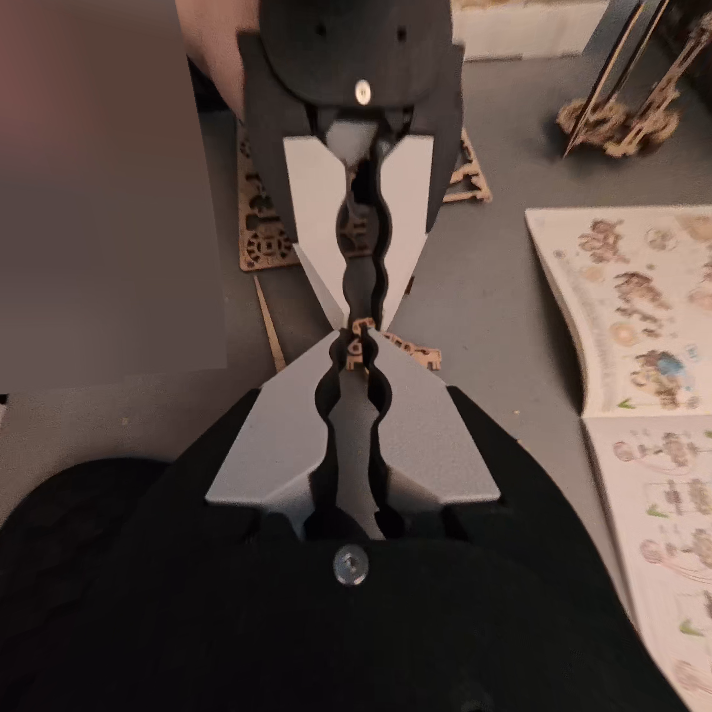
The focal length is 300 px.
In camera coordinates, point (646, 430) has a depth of 166 millimetres.
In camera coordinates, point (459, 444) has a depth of 76 millimetres.
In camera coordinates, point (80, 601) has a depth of 126 millimetres.
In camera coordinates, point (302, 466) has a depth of 71 millimetres.
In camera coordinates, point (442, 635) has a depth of 43 millimetres.
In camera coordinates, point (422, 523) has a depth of 59 millimetres.
